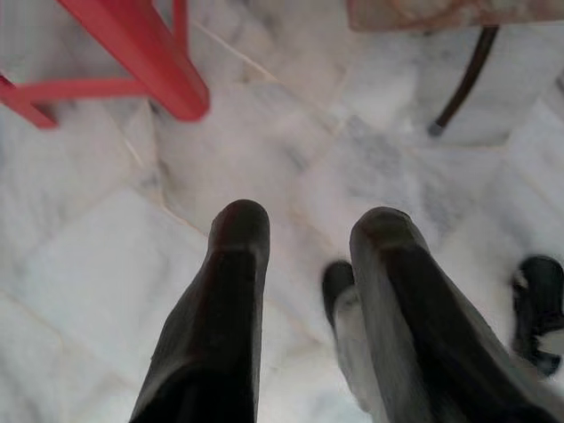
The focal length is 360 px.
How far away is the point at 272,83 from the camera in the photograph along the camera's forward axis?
0.667m

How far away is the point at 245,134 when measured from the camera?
66.2 cm

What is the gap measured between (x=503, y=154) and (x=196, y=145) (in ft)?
1.821

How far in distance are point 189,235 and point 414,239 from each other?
0.601m

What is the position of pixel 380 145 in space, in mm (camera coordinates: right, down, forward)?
(177, -119, 652)

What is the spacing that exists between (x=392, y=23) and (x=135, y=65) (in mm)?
326

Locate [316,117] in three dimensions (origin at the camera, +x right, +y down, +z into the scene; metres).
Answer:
(0.062, -0.171, 0.659)

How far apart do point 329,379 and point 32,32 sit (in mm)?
886

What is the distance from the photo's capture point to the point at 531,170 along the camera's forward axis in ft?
2.097

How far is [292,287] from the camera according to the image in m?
0.637

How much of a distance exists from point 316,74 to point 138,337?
575mm

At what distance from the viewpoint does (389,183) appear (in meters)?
0.646

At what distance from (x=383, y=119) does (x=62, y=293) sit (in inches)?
26.13

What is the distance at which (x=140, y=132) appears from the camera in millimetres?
670

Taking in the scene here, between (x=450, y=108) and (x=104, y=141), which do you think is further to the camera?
(x=104, y=141)

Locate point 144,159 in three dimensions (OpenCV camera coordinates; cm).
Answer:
(-25.4, -9.5, 66.6)

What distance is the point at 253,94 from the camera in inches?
26.24

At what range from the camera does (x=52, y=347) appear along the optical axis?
651 millimetres

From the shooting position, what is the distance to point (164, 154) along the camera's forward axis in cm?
66.5

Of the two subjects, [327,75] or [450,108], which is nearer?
[450,108]
